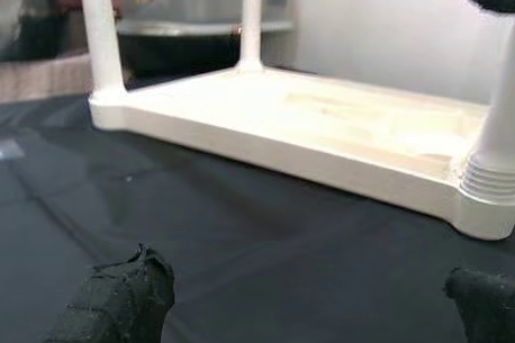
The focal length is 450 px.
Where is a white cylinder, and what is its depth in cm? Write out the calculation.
Location: (107, 75)
Edges: (85, 26), (113, 22)
Size in the image = sqrt((113 - 85)**2 + (26 - 22)**2) = 28 px
True size ~ 3.2 cm
Depth = focal length * true size / size in the image = 450 * 3.2 / 28 = 51.4 cm
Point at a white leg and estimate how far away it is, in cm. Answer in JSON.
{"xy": [250, 62], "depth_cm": 77.4}
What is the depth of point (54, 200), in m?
0.400
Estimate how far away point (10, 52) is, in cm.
91.1
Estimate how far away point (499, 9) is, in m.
0.326
